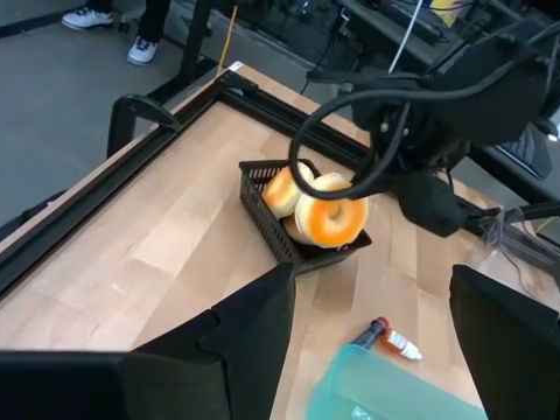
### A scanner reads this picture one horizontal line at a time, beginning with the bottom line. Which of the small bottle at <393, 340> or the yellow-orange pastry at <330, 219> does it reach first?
the small bottle

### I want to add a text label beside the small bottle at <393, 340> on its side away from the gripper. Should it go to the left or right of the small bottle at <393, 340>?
right

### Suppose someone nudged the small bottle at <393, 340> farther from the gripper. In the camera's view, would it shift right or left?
right

